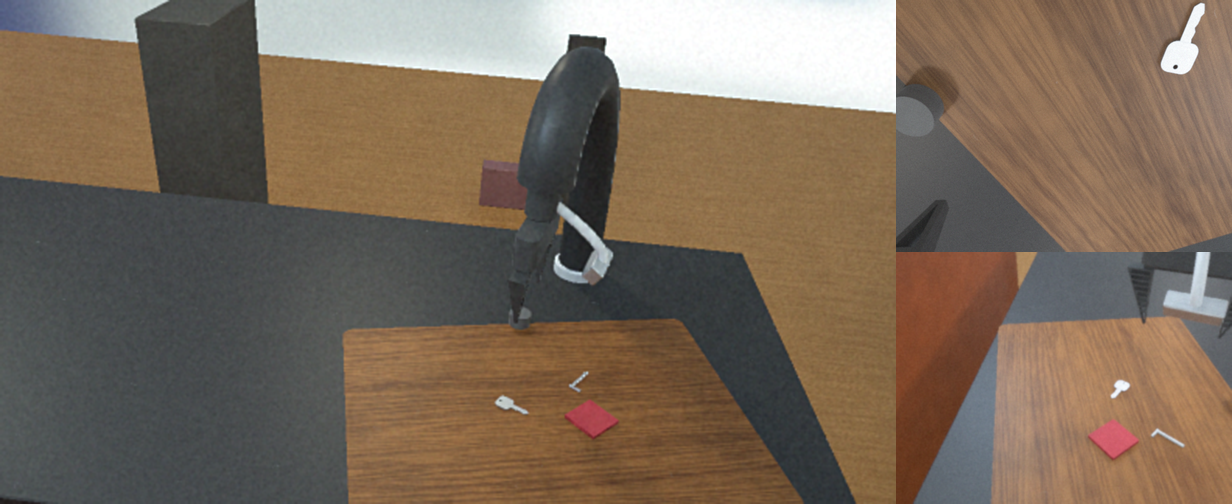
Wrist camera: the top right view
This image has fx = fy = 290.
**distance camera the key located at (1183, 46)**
8.3 inches

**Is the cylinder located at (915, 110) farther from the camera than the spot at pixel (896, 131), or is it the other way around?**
the spot at pixel (896, 131)

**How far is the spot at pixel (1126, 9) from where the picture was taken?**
7.8 inches

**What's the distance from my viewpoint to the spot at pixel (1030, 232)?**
13.3 inches

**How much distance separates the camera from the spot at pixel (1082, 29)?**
8.1 inches

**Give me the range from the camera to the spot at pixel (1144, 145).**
10.4 inches

